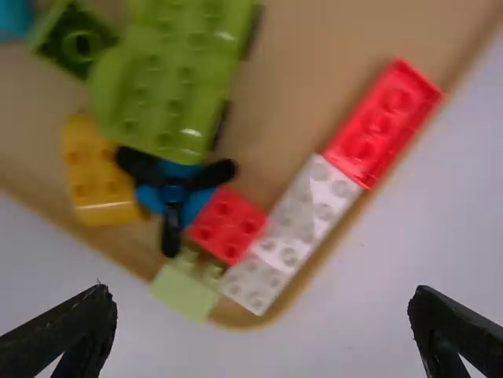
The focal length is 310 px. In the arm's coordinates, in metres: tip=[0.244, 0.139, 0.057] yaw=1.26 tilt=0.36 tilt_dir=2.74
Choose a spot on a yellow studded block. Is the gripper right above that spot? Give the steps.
Yellow studded block: pixel (97, 177)
Spot straight below the gripper: (254, 244)
Gap right in the picture: about -0.078 m
Gap up in the picture: about 0.036 m
Picture right, in the arm's axes = (cos(yaw), sin(yaw)) = (cos(1.26), sin(1.26)) = (0.306, 0.952)
Picture up, in the arm's axes = (-sin(yaw), cos(yaw)) = (-0.952, 0.306)
Move = gap right * picture right + gap up * picture up = -0.078 * (0.306, 0.952) + 0.036 * (-0.952, 0.306) = (-0.058, -0.063) m
New position = tip + move = (0.244, 0.139) + (-0.058, -0.063) = (0.186, 0.076) m
Length of the move = sqrt((-0.058)^2 + (-0.063)^2) = 0.086 m
Lined up (within 0.02 m)? 0.086 >= 0.02, so no
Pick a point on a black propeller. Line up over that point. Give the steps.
Black propeller: pixel (173, 194)
Spot straight below the gripper: (254, 244)
Gap right in the picture: about -0.040 m
Gap up in the picture: about 0.028 m
Picture right, in the arm's axes = (cos(yaw), sin(yaw)) = (cos(1.26), sin(1.26)) = (0.306, 0.952)
Picture up, in the arm's axes = (-sin(yaw), cos(yaw)) = (-0.952, 0.306)
Move = gap right * picture right + gap up * picture up = -0.040 * (0.306, 0.952) + 0.028 * (-0.952, 0.306) = (-0.039, -0.030) m
New position = tip + move = (0.244, 0.139) + (-0.039, -0.030) = (0.205, 0.109) m
Length of the move = sqrt((-0.039)^2 + (-0.030)^2) = 0.049 m
Lined up to begin with (within 0.02 m)? 0.049 >= 0.02, so no
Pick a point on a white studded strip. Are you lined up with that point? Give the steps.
White studded strip: pixel (287, 227)
Spot straight below the gripper: (254, 244)
Gap right in the picture: about 0.018 m
Gap up in the picture: about 0.007 m
Picture right, in the arm's axes = (cos(yaw), sin(yaw)) = (cos(1.26), sin(1.26)) = (0.306, 0.952)
Picture up, in the arm's axes = (-sin(yaw), cos(yaw)) = (-0.952, 0.306)
Move = gap right * picture right + gap up * picture up = 0.018 * (0.306, 0.952) + 0.007 * (-0.952, 0.306) = (-0.001, 0.019) m
New position = tip + move = (0.244, 0.139) + (-0.001, 0.019) = (0.243, 0.158) m
Length of the move = sqrt((-0.001)^2 + 0.019^2) = 0.019 m
Lined up (within 0.02 m)? 0.019 < 0.02, so yes
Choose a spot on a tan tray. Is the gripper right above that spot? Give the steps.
Tan tray: pixel (463, 48)
Spot straight below the gripper: (254, 244)
Gap right in the picture: about 0.118 m
Gap up in the picture: about 0.106 m
Picture right, in the arm's axes = (cos(yaw), sin(yaw)) = (cos(1.26), sin(1.26)) = (0.306, 0.952)
Picture up, in the arm's axes = (-sin(yaw), cos(yaw)) = (-0.952, 0.306)
Move = gap right * picture right + gap up * picture up = 0.118 * (0.306, 0.952) + 0.106 * (-0.952, 0.306) = (-0.065, 0.145) m
New position = tip + move = (0.244, 0.139) + (-0.065, 0.145) = (0.179, 0.284) m
Length of the move = sqrt((-0.065)^2 + 0.145^2) = 0.159 m
Lined up (within 0.02 m)? 0.159 >= 0.02, so no
